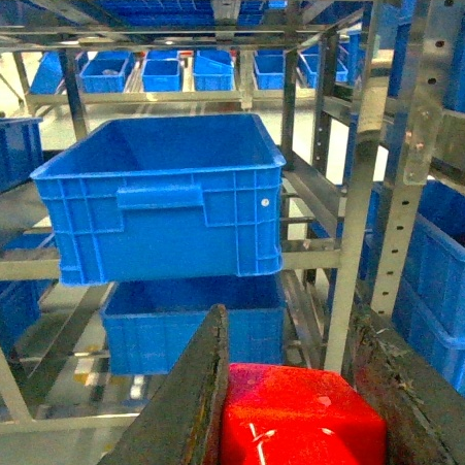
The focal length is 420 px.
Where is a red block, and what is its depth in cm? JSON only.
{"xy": [289, 402], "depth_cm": 8.1}
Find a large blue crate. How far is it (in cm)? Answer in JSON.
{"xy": [176, 201], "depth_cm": 51.5}
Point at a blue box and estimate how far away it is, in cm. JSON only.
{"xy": [151, 318], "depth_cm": 91.7}
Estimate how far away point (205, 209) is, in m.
0.533
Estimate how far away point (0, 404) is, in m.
0.995
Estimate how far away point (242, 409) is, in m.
0.078
